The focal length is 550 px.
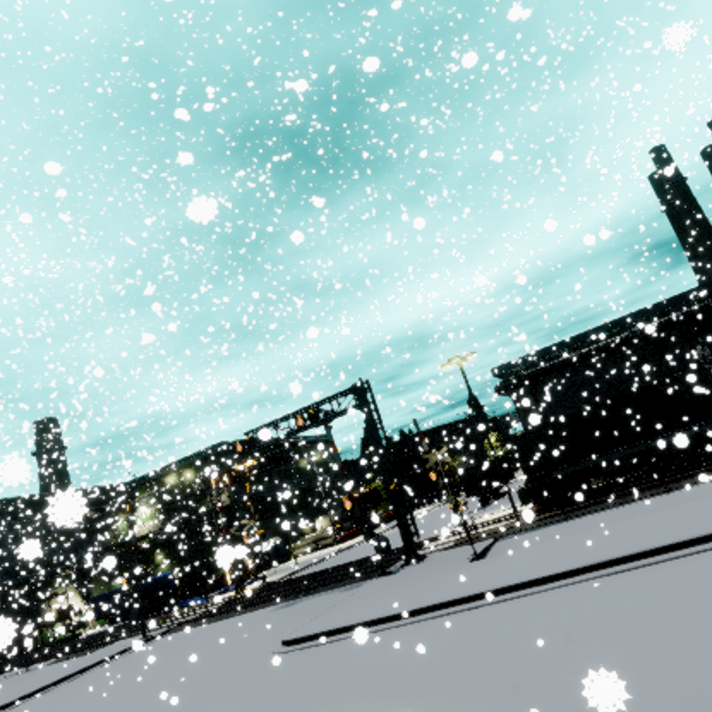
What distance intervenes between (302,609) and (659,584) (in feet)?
55.9

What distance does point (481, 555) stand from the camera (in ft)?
73.1

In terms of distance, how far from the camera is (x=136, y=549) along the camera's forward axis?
33.0m

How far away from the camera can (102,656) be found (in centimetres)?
3040

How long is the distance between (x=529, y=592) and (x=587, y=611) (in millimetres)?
2948

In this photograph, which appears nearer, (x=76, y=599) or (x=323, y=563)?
(x=323, y=563)

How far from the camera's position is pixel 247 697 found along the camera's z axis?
44.6 ft

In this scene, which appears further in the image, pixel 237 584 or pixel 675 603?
pixel 237 584

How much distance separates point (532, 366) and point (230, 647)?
3420 cm

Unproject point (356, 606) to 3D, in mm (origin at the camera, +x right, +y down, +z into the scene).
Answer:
(25, 8776, 19409)

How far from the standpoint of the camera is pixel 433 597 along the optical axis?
1641 cm

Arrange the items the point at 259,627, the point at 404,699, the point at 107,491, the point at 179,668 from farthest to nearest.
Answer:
the point at 107,491 > the point at 259,627 > the point at 179,668 > the point at 404,699

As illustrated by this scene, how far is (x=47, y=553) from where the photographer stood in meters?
58.5

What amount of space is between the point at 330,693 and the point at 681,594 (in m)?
7.33

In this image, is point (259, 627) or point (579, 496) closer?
point (579, 496)

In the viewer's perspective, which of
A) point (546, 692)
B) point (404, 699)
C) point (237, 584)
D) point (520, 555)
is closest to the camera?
point (546, 692)

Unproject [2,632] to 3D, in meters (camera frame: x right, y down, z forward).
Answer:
(-2.05, 1.61, 3.27)

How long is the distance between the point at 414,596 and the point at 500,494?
3535 centimetres

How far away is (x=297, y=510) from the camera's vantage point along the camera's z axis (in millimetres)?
71871

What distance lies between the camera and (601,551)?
15.0m

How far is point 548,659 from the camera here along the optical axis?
375 inches

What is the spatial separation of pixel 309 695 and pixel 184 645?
54.5 ft

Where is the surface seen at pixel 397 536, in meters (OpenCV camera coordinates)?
(3.74, 16.15, 49.41)
